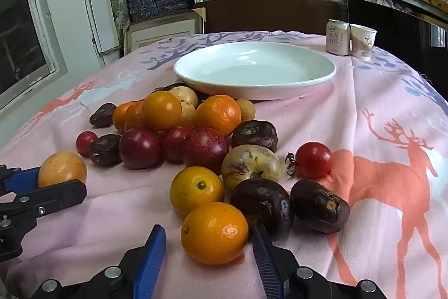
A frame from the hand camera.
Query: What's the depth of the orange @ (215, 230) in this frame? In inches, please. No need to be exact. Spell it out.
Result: Four inches.
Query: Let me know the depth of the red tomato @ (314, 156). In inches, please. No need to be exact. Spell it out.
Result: Six inches.
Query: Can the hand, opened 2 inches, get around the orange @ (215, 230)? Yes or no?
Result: Yes.
